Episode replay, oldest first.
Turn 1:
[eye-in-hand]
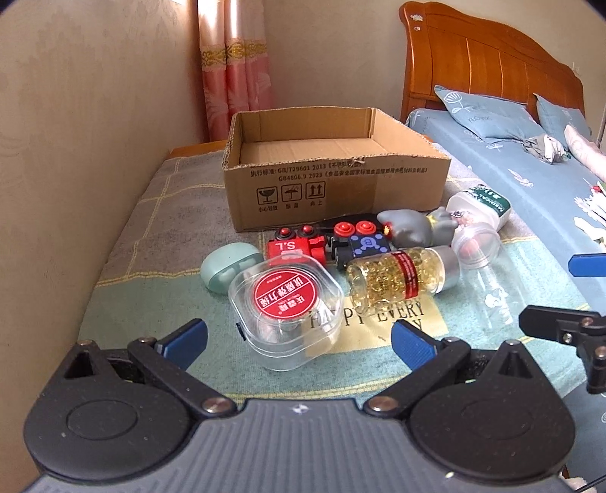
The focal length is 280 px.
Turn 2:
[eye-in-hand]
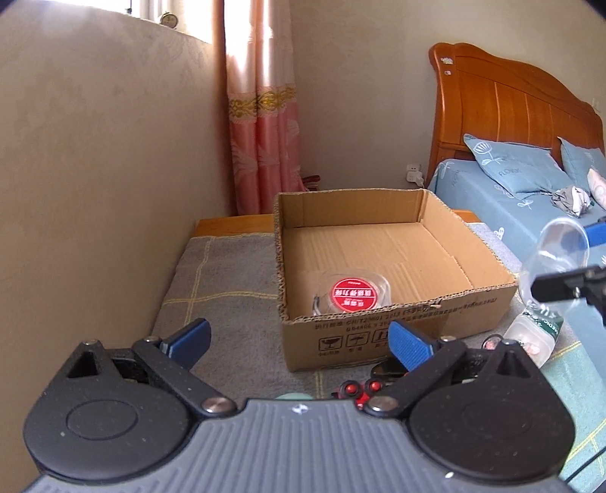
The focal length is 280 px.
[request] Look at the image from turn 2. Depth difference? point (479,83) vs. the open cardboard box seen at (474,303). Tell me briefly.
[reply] Point (479,83) is farther by 0.79 m.
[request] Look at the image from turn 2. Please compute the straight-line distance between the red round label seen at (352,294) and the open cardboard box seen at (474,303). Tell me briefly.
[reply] Straight line: 0.12 m.
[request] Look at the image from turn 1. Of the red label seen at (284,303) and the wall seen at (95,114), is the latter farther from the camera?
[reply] yes
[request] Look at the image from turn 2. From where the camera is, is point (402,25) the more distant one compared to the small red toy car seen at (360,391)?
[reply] yes
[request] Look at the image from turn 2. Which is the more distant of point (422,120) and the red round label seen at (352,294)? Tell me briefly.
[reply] I think point (422,120).
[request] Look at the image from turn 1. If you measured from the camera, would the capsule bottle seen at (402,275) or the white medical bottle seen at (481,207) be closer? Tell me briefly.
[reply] The capsule bottle is closest.
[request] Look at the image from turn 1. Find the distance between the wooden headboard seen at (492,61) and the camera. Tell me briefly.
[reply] The wooden headboard seen at (492,61) sits about 1.04 m away.
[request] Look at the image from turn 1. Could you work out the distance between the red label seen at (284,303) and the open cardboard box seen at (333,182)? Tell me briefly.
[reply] It comes to 0.15 m.
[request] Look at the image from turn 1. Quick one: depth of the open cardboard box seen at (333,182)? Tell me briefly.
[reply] The depth is 0.28 m.
